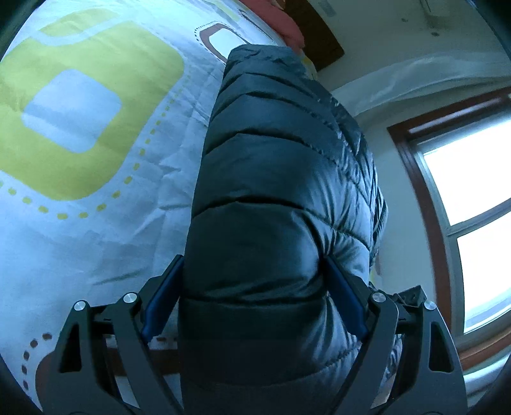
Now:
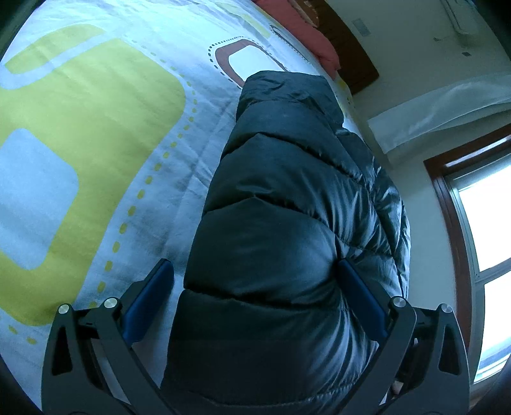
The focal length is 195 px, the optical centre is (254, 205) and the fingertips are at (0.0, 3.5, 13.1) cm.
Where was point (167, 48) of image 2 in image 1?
[166, 29]
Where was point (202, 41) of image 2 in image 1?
[188, 25]
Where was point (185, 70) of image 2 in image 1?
[179, 45]
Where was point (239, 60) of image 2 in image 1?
[216, 40]
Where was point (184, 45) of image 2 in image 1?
[175, 28]
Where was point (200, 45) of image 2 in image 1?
[187, 28]
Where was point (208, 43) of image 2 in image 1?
[193, 27]
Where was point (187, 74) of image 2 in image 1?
[181, 48]
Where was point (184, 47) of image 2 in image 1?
[176, 29]
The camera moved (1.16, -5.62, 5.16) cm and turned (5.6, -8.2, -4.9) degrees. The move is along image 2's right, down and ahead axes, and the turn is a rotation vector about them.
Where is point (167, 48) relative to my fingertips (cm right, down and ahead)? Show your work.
In image 1: (166, 29)
Lens distortion: too large to triangulate
Estimated depth ≈ 11.7 cm
Right of the camera ≈ -7.7 cm
Down from the camera ≈ -13.9 cm
From the fingertips = (right, down, depth) - fingertips = (-7.7, -13.9, 11.7) - (0.0, 3.5, 13.1) = (-7.7, -17.4, -1.4) cm
Would closing now pinch that exact spot? no
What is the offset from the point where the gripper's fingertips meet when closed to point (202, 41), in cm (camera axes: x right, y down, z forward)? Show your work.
In image 1: (188, 25)
Lens distortion: too large to triangulate
Estimated depth ≈ 15.4 cm
Right of the camera ≈ -5.9 cm
Down from the camera ≈ -18.3 cm
From the fingertips = (right, down, depth) - fingertips = (-5.9, -18.3, 15.4) - (0.0, 3.5, 13.1) = (-5.9, -21.8, 2.3) cm
Would closing now pinch that exact spot? no
